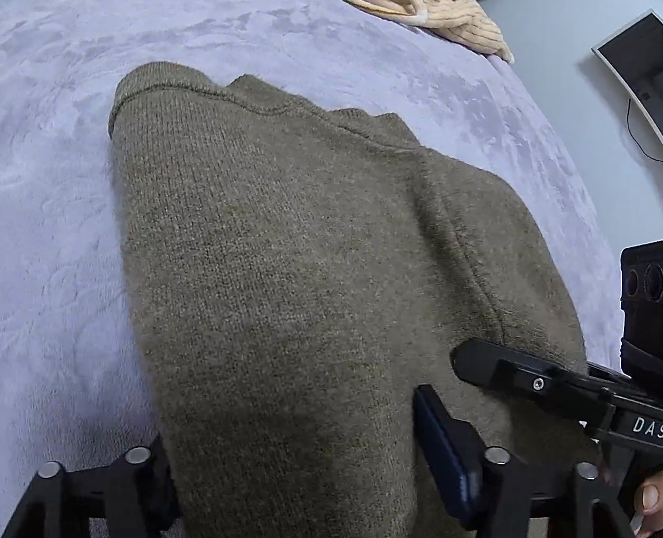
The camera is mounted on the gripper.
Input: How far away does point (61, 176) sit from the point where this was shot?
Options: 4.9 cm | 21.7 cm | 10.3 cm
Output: 10.3 cm
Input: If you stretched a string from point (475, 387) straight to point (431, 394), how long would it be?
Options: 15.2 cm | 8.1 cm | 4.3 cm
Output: 4.3 cm
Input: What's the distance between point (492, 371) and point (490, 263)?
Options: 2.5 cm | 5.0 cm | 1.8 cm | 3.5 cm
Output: 5.0 cm
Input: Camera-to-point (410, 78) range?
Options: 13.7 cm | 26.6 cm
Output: 26.6 cm
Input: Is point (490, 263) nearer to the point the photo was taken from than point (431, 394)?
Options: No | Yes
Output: No
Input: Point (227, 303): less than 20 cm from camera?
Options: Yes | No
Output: Yes
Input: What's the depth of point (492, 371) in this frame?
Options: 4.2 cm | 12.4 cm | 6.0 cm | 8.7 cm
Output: 12.4 cm
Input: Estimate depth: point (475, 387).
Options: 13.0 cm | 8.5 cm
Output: 13.0 cm
